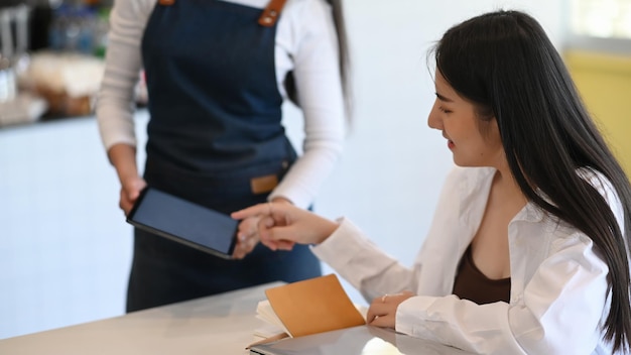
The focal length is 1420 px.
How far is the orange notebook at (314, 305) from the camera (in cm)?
251.6
